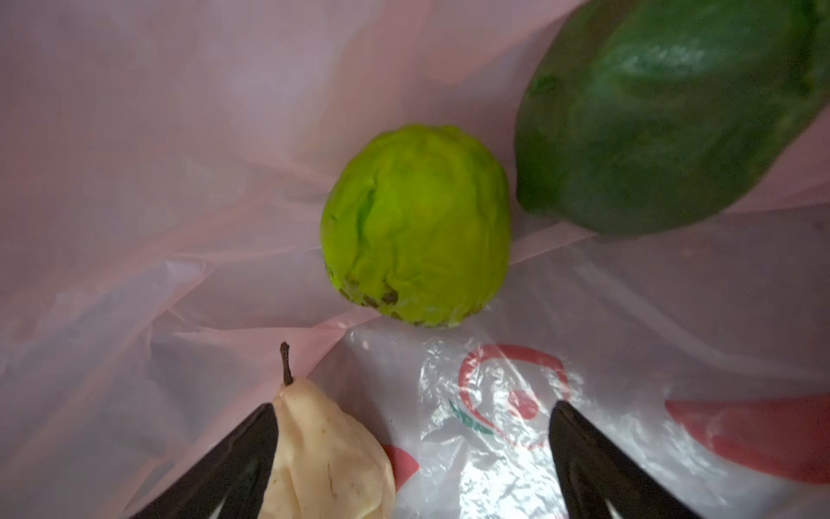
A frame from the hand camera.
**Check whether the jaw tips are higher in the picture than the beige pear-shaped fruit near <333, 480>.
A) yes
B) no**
A)

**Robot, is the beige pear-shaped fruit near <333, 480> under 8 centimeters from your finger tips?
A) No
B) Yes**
B)

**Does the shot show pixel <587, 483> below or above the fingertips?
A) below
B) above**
A)

